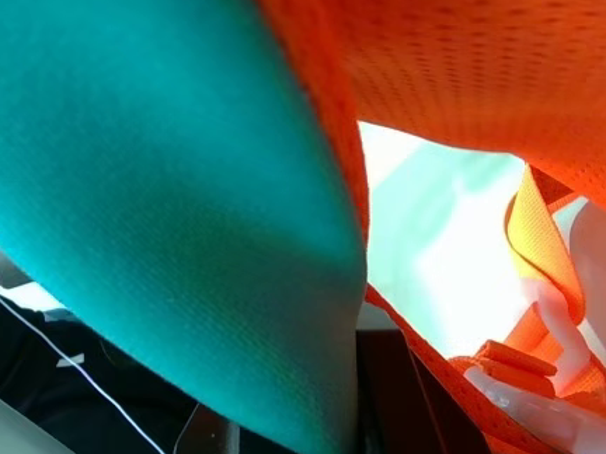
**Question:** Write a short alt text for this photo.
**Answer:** A close-up of teal and orange fabric hanging in front of the camera, with a bright white surface behind it.

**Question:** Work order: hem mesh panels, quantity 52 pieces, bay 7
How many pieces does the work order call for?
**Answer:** The work order calls for 52 pieces.

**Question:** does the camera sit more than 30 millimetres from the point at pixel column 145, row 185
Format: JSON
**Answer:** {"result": true}

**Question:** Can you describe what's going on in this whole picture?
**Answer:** Large pieces of teal and orange fabric fill most of the view, very close to the camera. Through a gap on the right there is a bright white surface with orange and yellow-orange strips of material near it. At the lower left, a thin white cord runs across a dark area.

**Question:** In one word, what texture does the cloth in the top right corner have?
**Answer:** Mesh

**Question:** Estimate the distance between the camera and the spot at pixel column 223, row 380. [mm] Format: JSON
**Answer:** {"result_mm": 56}

